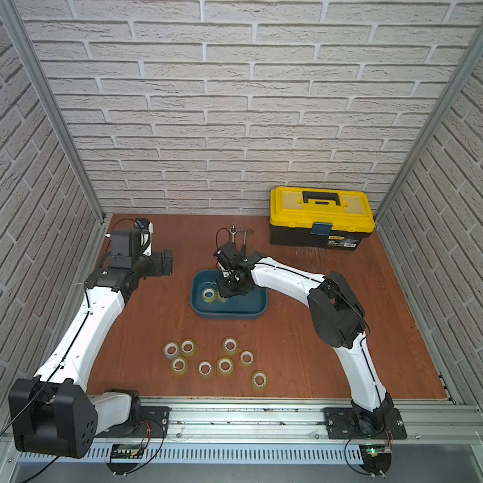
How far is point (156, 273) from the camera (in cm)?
73.8
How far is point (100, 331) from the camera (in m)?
0.491
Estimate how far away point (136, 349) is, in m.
0.876
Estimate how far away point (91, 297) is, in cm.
52.3
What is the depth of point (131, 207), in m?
1.235
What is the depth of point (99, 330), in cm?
48.7
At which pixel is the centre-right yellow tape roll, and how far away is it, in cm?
(246, 357), 86.3 cm
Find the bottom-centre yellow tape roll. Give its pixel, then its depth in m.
(225, 365), 0.846 m
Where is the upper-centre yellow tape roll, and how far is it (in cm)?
(230, 343), 88.5 cm
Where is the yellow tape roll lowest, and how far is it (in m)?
(259, 378), 0.828 m
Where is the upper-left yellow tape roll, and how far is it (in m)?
(187, 345), 0.881 m
